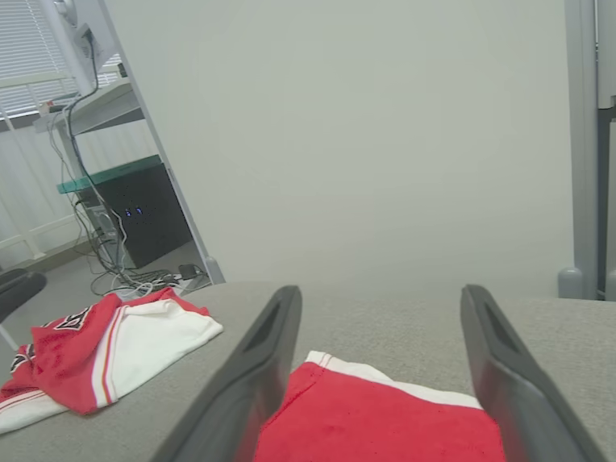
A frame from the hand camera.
Compare the depth of the spot at <463, 37> and the spot at <234, 30>. Which is farther?
spot at <234, 30>
At what distance from the camera does the spot at <364, 97> appear, in millimeters? Leave out the unit.
728
The spot at <566, 269> and the spot at <593, 375>: distance, in millimeters? Leave out the unit.
444
